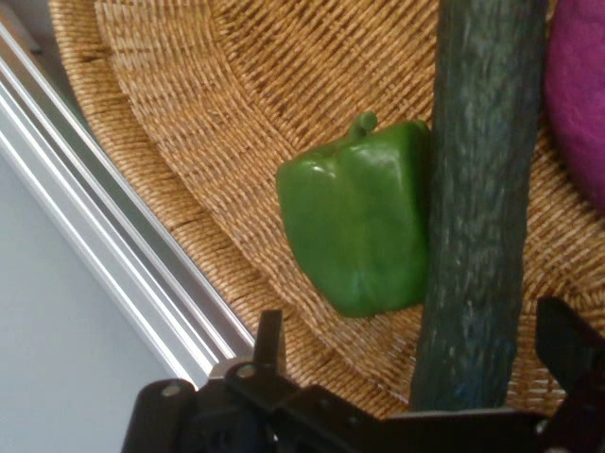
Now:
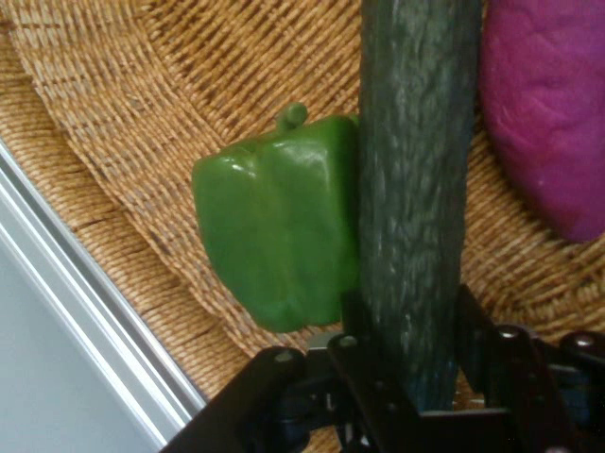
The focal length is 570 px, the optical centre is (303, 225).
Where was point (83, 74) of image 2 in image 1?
[170, 92]
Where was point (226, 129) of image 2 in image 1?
[297, 138]
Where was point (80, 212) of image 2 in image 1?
[175, 214]
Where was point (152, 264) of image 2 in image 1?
[237, 259]
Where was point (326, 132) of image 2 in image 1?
[397, 136]
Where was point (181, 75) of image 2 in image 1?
[256, 91]
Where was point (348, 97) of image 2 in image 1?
[410, 105]
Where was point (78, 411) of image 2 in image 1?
hidden
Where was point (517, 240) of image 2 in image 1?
[573, 231]
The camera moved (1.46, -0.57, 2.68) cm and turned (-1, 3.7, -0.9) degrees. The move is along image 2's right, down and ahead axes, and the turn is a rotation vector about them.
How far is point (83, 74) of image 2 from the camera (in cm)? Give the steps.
In image 1: (170, 92)
Lens distortion: small
With the camera's turn undone = (170, 92) rotated by (1, -3.7, 0.9) degrees = (132, 77)
Shift in x = 132 - 83 = 49 px
Pixels from centre = 132 - 303 = -171 px
Depth = (focal length · move right - pixels from centre · move ahead) / shift = (570 · 1.46 - (-171) · 2.68) / 49 = (832.2 - (-458.28)) / 49 = 1290.48 / 49 = 26.3 cm
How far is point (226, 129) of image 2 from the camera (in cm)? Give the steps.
In image 1: (297, 138)
Lens distortion: small
With the camera's turn undone = (297, 138) rotated by (1, -3.7, 0.9) degrees = (261, 127)
Shift in x = 261 - 226 = 35 px
Pixels from centre = 261 - 303 = -42 px
Depth = (focal length · move right - pixels from centre · move ahead) / shift = (570 · 1.46 - (-42) · 2.68) / 35 = (832.2 - (-112.56)) / 35 = 944.76 / 35 = 27.0 cm
